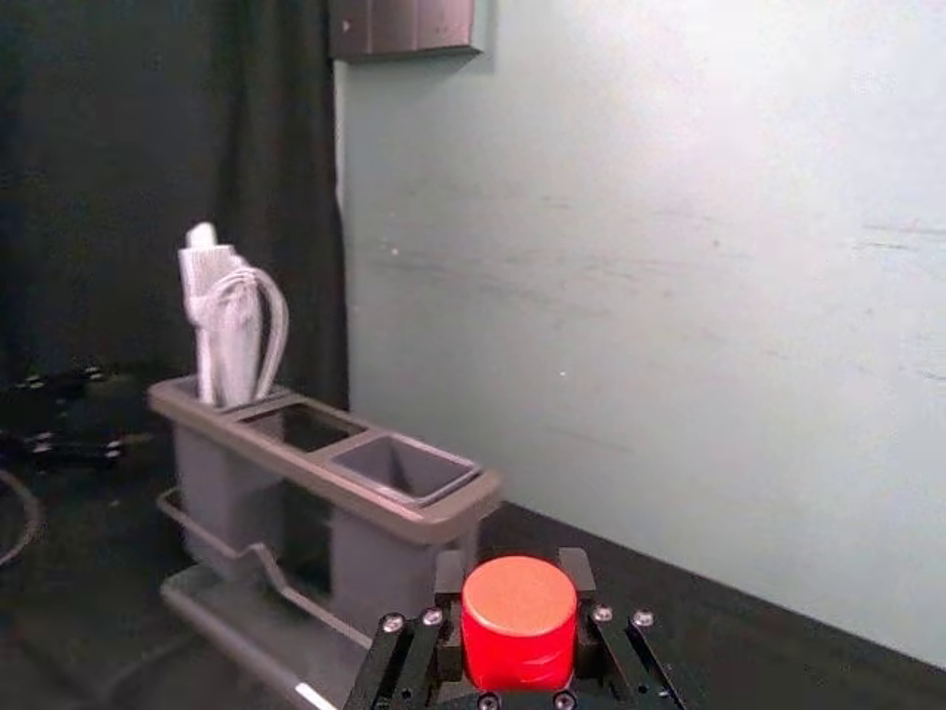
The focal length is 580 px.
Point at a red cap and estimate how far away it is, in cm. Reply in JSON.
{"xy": [518, 629], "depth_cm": 11.5}
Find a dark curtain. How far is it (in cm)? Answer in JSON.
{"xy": [150, 133], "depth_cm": 78.6}
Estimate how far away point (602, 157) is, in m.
0.731
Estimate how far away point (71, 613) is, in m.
0.393
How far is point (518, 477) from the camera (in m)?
0.933
